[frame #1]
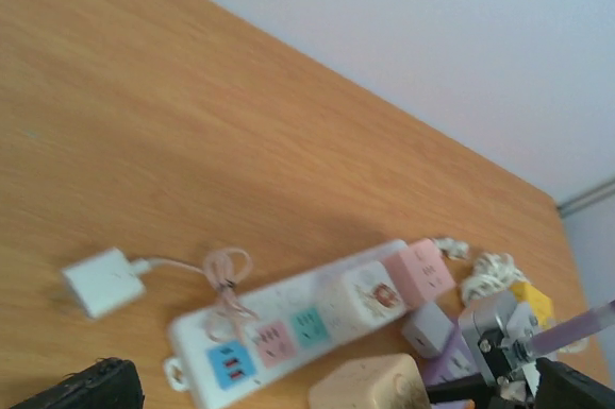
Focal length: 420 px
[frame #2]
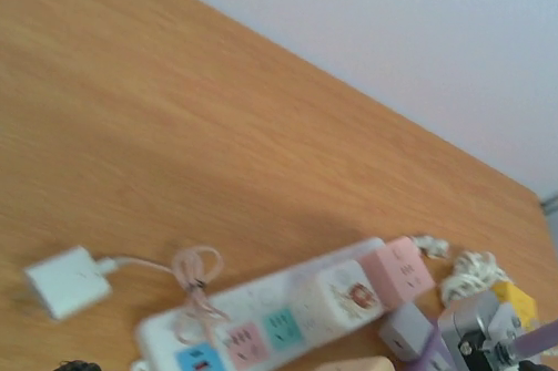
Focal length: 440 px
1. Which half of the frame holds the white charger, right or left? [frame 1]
left
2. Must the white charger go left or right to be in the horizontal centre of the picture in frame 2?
right
